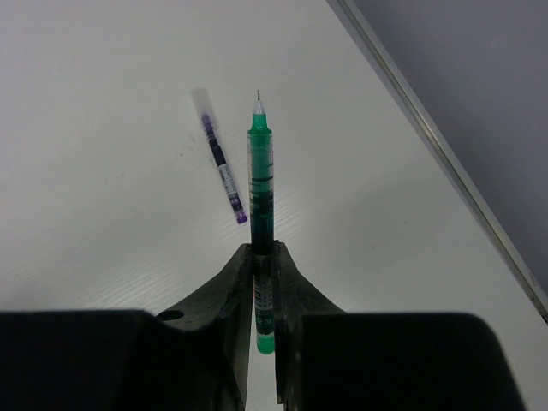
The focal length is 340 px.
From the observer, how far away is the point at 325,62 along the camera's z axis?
364 mm

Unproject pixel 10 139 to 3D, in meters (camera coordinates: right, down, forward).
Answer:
(-0.247, -0.064, 0.312)

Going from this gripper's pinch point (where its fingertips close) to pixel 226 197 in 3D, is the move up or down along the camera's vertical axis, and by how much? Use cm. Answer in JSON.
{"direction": "up", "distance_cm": 2.9}

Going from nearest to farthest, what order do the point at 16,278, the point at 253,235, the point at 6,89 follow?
the point at 253,235, the point at 16,278, the point at 6,89

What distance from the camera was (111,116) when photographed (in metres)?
0.33

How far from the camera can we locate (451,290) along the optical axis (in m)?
0.34

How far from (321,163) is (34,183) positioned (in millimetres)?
272

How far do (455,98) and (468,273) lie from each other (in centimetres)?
18.2

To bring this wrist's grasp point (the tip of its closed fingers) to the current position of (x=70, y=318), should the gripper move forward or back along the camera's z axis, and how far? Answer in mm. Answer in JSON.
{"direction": "back", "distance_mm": 114}

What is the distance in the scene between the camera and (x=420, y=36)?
1.152 feet

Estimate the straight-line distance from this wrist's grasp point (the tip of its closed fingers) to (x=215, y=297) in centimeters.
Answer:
6.2

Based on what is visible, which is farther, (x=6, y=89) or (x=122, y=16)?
(x=122, y=16)

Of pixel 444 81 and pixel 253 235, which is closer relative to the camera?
pixel 253 235

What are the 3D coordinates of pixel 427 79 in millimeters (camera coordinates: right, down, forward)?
(167, -142, 369)

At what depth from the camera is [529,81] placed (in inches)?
11.03

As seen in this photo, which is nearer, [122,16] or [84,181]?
[84,181]

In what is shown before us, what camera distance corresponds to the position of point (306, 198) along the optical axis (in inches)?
13.22

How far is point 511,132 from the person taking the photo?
0.32 metres

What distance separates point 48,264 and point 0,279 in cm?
4.0

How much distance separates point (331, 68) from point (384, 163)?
0.389 ft

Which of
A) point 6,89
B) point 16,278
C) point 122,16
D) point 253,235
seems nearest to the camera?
point 253,235

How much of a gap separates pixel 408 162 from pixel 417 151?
0.02 metres

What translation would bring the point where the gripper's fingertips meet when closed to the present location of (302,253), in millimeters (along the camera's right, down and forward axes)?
(31, 24, 177)

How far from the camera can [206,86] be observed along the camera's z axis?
0.34m

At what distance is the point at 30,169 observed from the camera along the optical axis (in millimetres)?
310

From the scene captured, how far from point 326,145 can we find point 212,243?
0.15m

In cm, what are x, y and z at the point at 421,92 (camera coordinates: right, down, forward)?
(16.7, -13.2, 38.5)
